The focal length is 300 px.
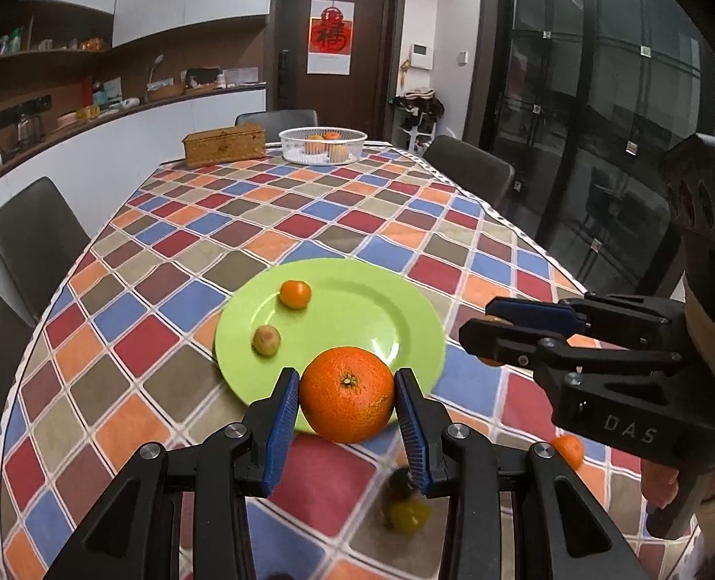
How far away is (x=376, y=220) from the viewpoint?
0.511 meters

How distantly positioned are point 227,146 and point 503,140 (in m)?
1.644

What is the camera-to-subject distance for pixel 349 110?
2109mm

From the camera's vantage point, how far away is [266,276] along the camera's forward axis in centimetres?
33.0

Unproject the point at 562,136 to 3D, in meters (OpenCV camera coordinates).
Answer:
(1.063, -0.801, 1.105)

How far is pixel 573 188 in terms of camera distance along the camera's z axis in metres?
1.103

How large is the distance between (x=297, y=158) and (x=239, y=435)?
2.664 feet

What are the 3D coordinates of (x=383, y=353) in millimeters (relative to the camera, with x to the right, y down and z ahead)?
(25, 61, 278)

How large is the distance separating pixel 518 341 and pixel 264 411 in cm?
10.8

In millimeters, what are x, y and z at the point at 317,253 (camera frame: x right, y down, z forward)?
(-56, -51, 410)

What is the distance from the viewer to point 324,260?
0.363 metres

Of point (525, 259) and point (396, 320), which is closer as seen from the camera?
point (396, 320)

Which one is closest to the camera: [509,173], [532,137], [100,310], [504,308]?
[504,308]

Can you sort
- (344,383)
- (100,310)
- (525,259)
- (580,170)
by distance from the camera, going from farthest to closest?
(580,170) → (525,259) → (100,310) → (344,383)

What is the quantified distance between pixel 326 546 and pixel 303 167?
79.1 cm

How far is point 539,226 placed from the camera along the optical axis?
138.3 centimetres

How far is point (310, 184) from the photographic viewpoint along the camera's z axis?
632 mm

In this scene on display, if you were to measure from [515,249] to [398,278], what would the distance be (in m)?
0.292

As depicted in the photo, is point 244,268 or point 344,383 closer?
point 344,383

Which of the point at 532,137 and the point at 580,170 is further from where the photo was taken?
the point at 532,137

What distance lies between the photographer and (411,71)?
1.825m

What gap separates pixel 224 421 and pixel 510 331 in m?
0.219

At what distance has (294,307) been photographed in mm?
305
